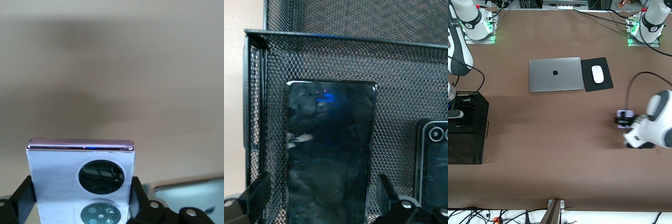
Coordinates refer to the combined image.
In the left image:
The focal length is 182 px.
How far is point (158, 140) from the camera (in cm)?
33.2
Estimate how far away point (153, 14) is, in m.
0.220
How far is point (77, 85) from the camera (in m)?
0.257
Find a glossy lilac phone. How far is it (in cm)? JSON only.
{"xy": [80, 179], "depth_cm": 13.2}
